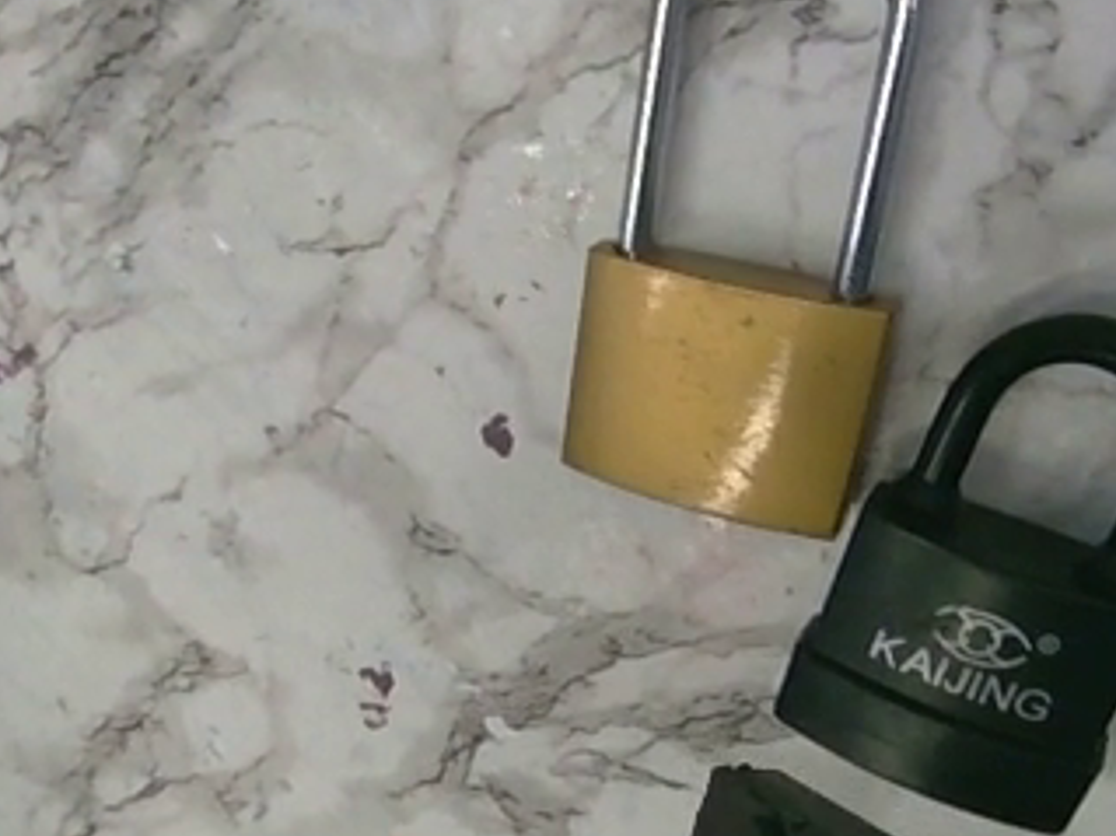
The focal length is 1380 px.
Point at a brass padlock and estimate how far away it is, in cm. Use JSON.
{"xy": [722, 379], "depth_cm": 25.0}
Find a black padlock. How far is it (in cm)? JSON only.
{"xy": [970, 652], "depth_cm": 23.8}
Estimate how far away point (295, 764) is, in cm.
37.9
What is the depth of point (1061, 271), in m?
0.23
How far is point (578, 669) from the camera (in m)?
0.32
